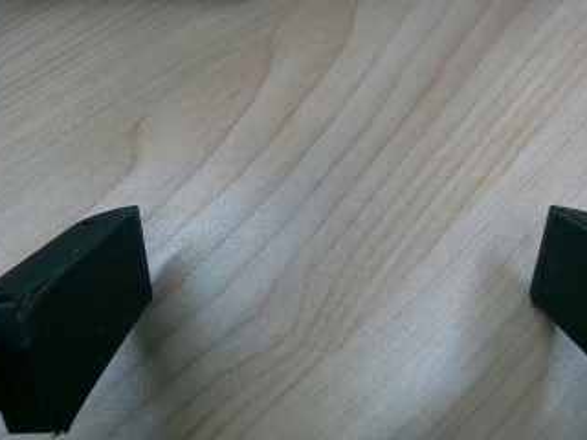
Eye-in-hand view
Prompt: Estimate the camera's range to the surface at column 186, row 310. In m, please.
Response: About 0.096 m.

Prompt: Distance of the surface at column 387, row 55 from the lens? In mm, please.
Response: Approximately 127 mm.

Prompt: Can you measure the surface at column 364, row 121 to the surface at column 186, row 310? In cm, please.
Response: Roughly 7.2 cm.

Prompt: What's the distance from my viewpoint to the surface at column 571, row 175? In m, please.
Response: Roughly 0.107 m.

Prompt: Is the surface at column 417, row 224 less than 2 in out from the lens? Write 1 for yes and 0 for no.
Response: 0

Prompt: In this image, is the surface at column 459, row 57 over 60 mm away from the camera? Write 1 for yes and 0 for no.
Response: 1

